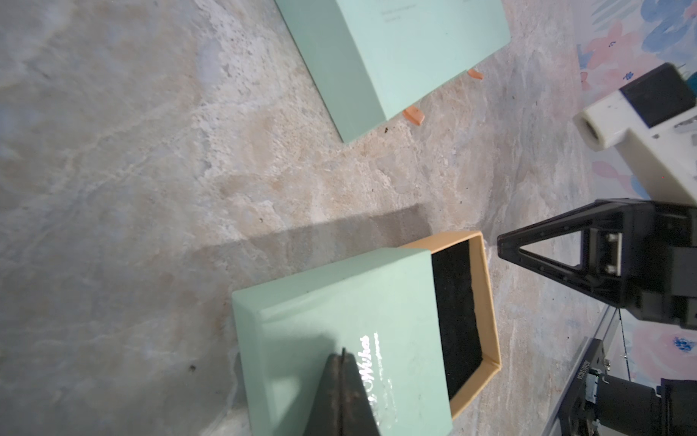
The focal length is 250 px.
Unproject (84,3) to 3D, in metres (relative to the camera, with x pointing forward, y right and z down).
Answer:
(0.083, -0.090, -0.068)

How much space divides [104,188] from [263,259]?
0.195 ft

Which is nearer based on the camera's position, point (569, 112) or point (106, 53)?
point (106, 53)

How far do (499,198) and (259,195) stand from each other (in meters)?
0.239

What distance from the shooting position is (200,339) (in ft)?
0.315

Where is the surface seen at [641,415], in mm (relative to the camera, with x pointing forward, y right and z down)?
(321, 358, 226)

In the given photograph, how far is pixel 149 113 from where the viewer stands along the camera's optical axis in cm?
9.2

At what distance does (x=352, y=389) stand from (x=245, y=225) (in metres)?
0.072

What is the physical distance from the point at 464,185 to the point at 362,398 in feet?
0.626

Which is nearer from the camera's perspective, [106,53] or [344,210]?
[106,53]

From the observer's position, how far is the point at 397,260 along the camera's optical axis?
11.1cm

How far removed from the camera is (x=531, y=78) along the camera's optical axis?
0.335 metres

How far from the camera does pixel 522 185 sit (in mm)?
296

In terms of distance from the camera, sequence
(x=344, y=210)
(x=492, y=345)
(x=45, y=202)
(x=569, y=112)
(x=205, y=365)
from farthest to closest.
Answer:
(x=569, y=112), (x=492, y=345), (x=344, y=210), (x=205, y=365), (x=45, y=202)

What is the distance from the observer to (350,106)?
0.125m

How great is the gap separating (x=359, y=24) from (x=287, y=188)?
2.88 inches

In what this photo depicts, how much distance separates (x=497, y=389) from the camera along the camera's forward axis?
0.761ft

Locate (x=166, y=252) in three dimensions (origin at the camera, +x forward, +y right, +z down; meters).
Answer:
(0.092, -0.067, 0.012)

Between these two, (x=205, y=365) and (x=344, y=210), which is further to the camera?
(x=344, y=210)

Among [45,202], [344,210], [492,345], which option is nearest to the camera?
[45,202]

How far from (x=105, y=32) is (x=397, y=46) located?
0.376 ft

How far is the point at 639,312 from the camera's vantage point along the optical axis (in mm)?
170

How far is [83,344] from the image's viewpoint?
78 millimetres
